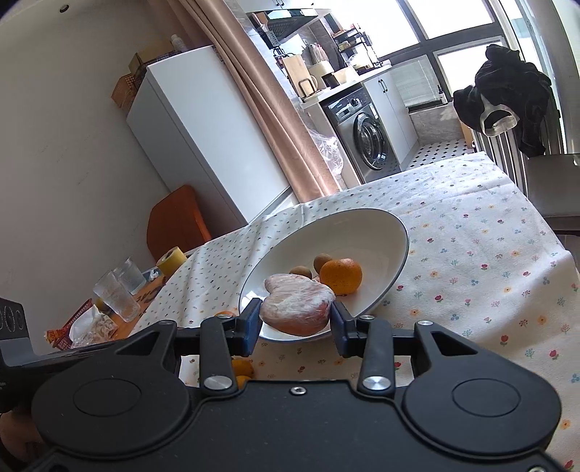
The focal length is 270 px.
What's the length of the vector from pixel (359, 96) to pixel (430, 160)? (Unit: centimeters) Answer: 86.4cm.
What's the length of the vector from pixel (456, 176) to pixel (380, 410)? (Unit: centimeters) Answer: 40.3cm.
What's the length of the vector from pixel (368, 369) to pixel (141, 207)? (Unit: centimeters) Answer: 154.7cm.
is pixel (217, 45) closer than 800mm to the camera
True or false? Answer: False.
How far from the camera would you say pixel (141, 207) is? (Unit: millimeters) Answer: 1312mm.
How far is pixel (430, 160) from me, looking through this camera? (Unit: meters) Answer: 2.097m.
